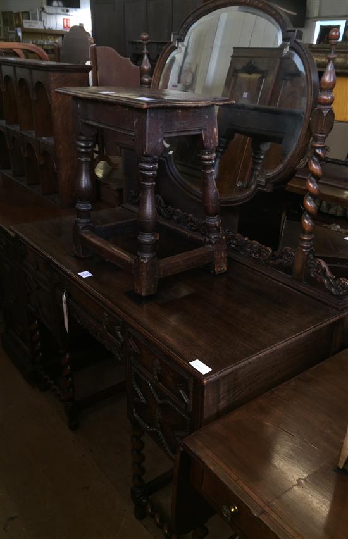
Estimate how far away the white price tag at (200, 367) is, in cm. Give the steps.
Edge pixels: (192, 361), (208, 373)
Actual size ≈ 4.7 cm
Apparent size = √((208 − 192)² + (373 − 361)²) = 20 px
Focal length ≈ 480 px
Depth = focal length × actual size ÷ apparent size = 480 × 4.7 ÷ 20 = 112.8 cm
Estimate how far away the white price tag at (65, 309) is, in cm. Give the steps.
Edge pixels: (64, 291), (68, 333)
Actual size ≈ 15.3 cm
Apparent size = √((68 − 64)² + (333 − 291)²) = 42 px
Depth = focal length × actual size ÷ apparent size = 480 × 15.3 ÷ 42 = 174.9 cm
